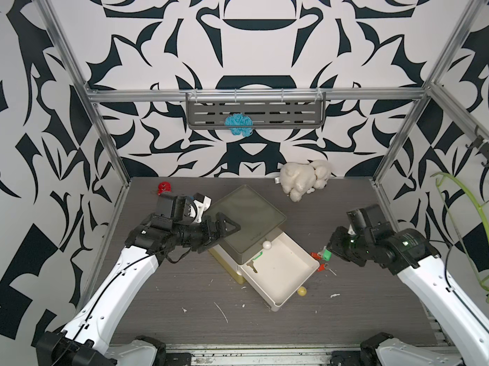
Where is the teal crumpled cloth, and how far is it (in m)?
(238, 124), 0.925 m
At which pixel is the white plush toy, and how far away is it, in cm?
(296, 179), 110.5 cm
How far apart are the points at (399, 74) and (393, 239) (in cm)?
71.4
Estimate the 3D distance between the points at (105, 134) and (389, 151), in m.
1.179
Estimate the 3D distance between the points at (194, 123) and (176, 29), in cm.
28.3
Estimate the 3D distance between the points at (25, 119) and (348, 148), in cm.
112.5
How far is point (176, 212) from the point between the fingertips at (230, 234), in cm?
19.3
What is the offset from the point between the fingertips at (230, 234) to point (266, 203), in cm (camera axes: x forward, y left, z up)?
13.4, -11.4, 8.9
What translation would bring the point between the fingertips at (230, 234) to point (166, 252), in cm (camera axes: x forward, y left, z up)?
-18.5, 12.5, -1.6
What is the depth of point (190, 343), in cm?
79.8
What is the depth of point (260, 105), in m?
0.957
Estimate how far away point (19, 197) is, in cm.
67.5
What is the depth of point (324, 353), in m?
0.787
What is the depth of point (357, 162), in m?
1.199
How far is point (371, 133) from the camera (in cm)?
109.6
